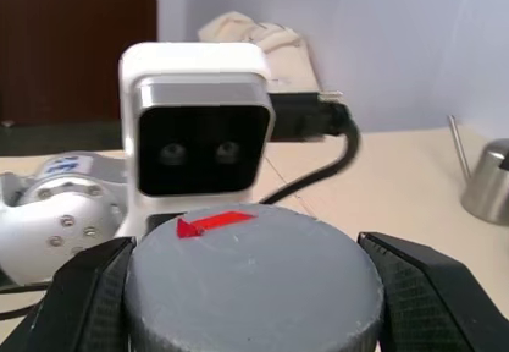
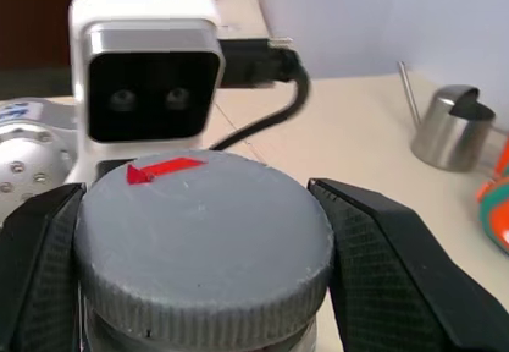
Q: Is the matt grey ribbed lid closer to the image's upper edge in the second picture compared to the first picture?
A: Yes
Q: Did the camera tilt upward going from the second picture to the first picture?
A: Yes
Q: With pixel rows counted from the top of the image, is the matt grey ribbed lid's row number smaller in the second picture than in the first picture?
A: Yes
